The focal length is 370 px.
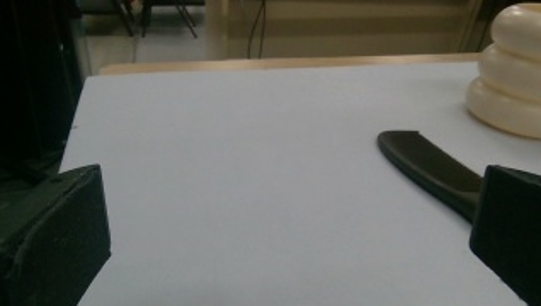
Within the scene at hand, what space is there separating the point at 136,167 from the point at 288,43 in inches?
59.03

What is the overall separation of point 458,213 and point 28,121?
1.316m

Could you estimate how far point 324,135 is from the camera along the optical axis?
0.318 m

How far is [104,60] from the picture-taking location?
2571 millimetres

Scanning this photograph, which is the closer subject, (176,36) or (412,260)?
(412,260)

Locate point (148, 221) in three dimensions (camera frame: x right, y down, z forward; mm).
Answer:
(-71, 40, 209)

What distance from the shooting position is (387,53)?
5.835 ft

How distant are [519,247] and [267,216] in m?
0.150

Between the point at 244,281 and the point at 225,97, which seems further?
the point at 225,97

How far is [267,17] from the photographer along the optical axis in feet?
5.210

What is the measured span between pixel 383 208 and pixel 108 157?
195mm

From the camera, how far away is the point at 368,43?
68.67 inches

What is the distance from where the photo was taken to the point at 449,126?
352 mm

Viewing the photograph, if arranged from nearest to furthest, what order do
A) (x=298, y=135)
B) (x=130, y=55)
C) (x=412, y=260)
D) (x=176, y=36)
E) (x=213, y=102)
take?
(x=412, y=260) → (x=298, y=135) → (x=213, y=102) → (x=130, y=55) → (x=176, y=36)

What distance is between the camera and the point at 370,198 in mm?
246

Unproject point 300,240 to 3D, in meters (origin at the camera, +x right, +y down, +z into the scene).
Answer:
(0.017, 0.050, 0.208)

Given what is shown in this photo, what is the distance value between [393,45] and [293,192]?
5.583 ft

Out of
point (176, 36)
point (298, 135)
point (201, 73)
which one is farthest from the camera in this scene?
point (176, 36)

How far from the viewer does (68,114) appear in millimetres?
1348

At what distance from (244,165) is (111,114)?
139mm

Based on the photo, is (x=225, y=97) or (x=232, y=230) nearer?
(x=232, y=230)

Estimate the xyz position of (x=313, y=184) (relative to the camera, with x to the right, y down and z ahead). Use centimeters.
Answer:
(2.9, 2.2, 25.5)

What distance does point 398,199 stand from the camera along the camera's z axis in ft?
0.813
